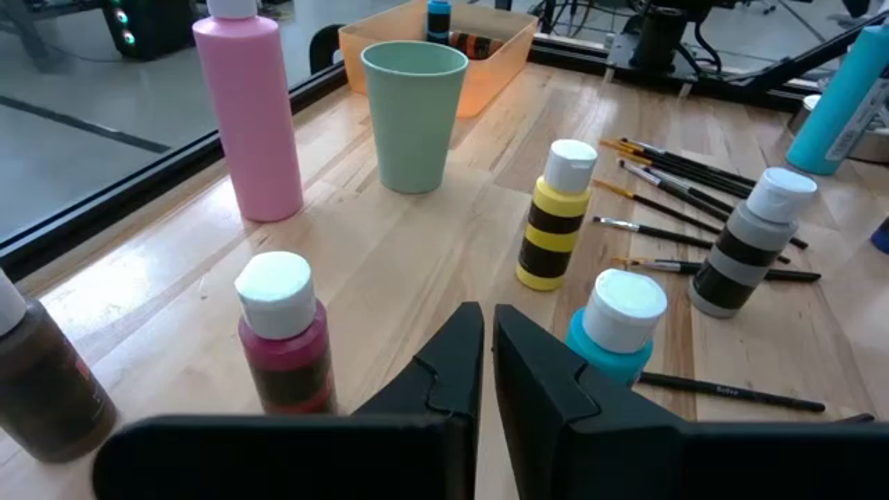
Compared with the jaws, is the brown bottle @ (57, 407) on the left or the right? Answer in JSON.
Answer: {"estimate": "left"}
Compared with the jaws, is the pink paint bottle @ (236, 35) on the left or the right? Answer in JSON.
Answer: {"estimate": "left"}
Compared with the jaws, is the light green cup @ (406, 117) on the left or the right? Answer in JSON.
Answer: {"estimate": "left"}
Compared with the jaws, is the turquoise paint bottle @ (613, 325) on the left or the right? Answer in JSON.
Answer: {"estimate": "right"}
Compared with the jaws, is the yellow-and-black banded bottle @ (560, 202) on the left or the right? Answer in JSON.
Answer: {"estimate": "right"}
